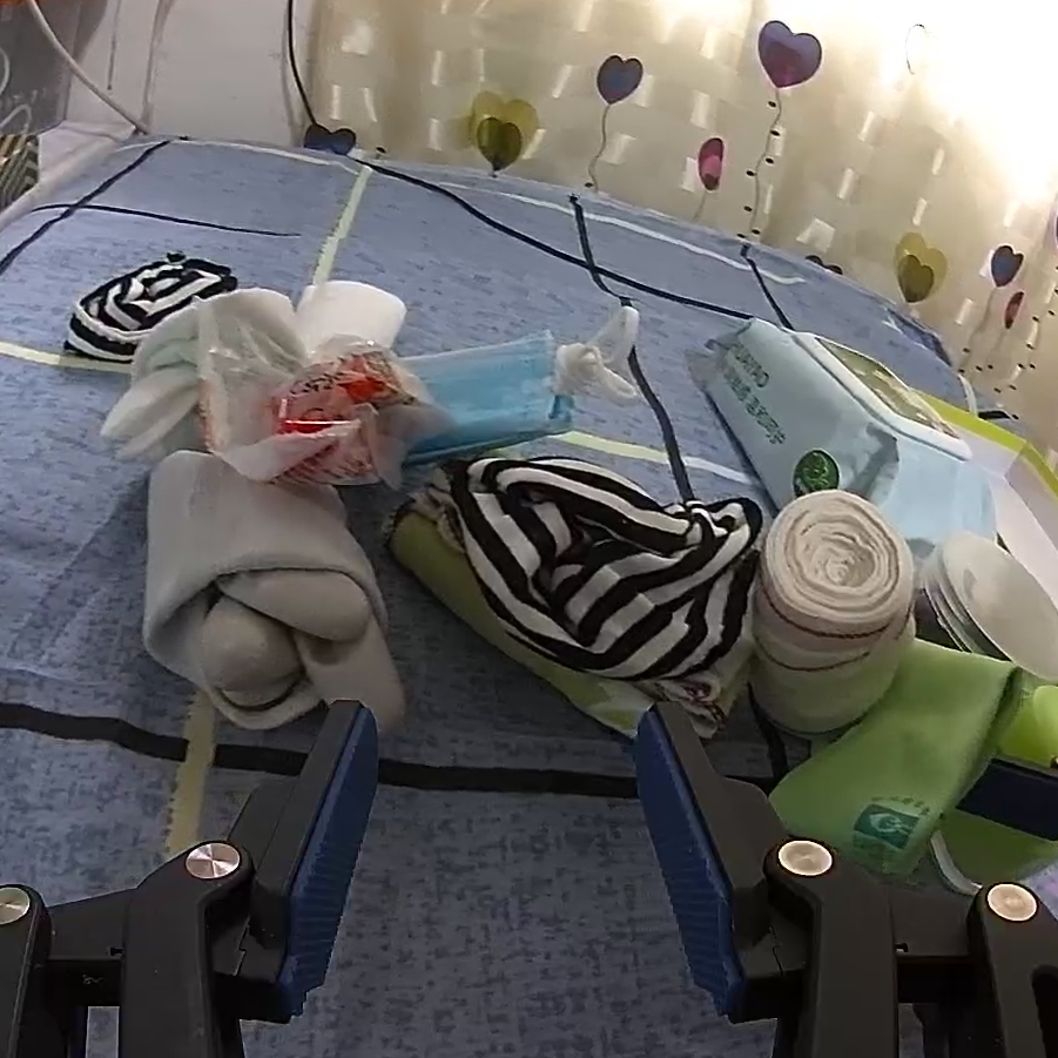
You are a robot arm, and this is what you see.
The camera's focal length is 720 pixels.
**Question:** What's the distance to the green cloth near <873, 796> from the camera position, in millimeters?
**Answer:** about 161 mm

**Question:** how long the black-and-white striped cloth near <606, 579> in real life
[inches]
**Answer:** about 3.0 in

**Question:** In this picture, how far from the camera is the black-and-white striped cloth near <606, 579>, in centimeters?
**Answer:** about 17.0 cm

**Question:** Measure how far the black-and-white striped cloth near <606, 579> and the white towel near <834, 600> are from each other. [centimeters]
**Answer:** about 5.9 cm

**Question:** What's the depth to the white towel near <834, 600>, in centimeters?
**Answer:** about 16.6 cm

